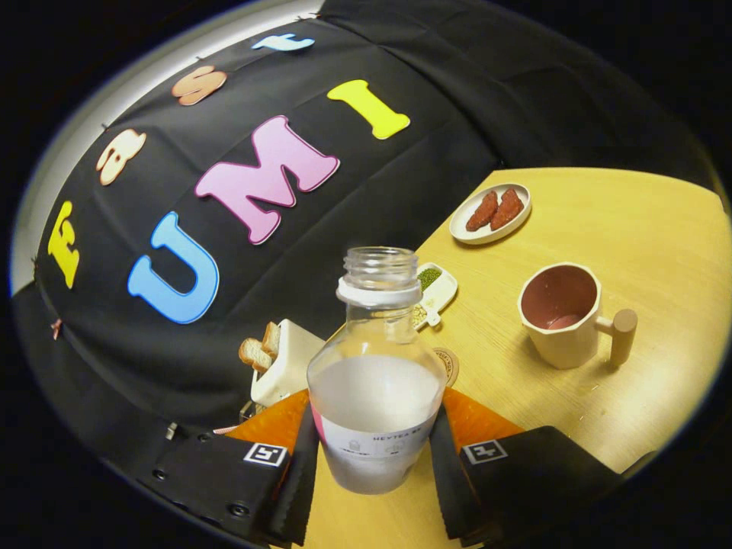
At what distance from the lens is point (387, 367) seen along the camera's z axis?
0.090 m

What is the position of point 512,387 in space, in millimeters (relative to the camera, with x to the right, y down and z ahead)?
(177, 157, 235)

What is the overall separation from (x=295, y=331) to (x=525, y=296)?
0.391 meters

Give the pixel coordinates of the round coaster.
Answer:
(448, 364)

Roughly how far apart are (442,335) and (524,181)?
564 mm

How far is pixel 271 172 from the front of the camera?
23.97 inches

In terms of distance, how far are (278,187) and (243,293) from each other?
34.9 centimetres

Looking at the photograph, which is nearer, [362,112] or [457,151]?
[362,112]

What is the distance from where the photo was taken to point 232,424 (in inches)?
26.78

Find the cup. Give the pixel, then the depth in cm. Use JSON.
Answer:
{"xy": [562, 314], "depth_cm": 23.4}

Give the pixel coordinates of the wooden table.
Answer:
(646,229)

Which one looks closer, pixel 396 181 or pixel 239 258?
pixel 239 258

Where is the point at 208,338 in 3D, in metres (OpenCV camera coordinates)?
(-0.485, 0.218, 0.631)

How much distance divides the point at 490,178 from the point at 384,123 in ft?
1.376

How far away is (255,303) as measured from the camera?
0.660m

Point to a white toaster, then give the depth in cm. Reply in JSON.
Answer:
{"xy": [287, 362], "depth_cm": 33.4}

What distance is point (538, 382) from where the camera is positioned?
0.703 ft

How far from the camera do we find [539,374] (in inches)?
8.73

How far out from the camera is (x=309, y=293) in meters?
0.697

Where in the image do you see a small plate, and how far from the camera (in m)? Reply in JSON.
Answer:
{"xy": [475, 236], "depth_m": 0.527}

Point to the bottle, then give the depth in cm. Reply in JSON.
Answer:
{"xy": [376, 381], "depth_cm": 8.8}

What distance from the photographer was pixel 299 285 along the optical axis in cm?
68.6

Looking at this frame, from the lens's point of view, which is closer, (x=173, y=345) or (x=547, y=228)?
(x=547, y=228)
